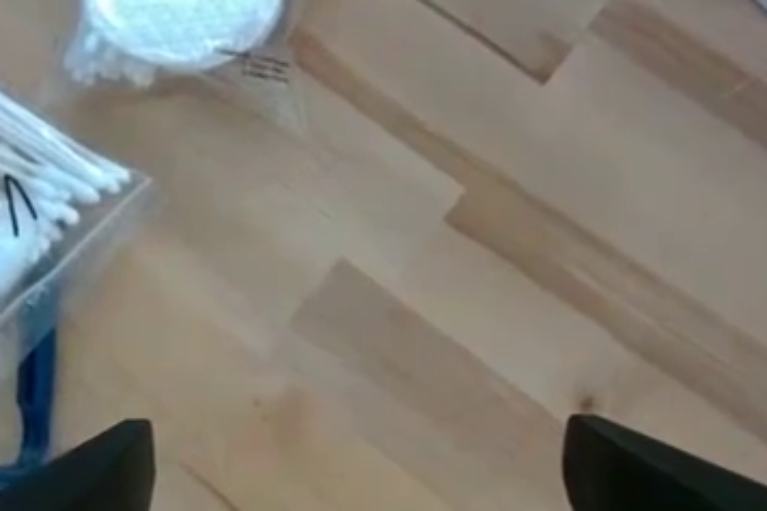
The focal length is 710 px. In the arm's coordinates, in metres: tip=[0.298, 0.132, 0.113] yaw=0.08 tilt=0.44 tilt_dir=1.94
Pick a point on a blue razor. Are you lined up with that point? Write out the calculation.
Blue razor: pixel (31, 395)
Where the gripper would land: (390, 417)
Error right in the picture ≈ -0.122 m
Error up in the picture ≈ 0.006 m
Picture right, in the arm's axes = (cos(yaw), sin(yaw)) = (cos(0.08), sin(0.08)) = (0.997, 0.080)
Picture up, in the arm's axes = (-sin(yaw), cos(yaw)) = (-0.080, 0.997)
Move = error right × picture right + error up × picture up = -0.122 × (0.997, 0.080) + 0.006 × (-0.080, 0.997) = (-0.122, -0.004) m
Target = tip + move = (0.298, 0.132) + (-0.122, -0.004) = (0.176, 0.128) m
Distance to move = √((-0.122)² + (-0.004)²) = 0.122 m
Lined up (within 0.02 m)? 0.122 ≥ 0.02, so no
